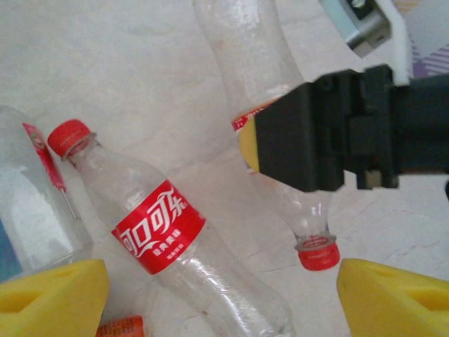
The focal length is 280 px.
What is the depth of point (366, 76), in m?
0.131
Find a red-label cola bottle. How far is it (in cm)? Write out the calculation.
Location: (175, 243)
Opposite edges: (141, 264), (196, 211)
Span in the image = √((196 − 141)² + (264 − 211)²) = 76 px
True span ≈ 5.5 cm
Depth = focal length × true span / span in the image = 280 × 5.5 / 76 = 20.3 cm
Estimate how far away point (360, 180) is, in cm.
15.3
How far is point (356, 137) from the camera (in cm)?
13.8
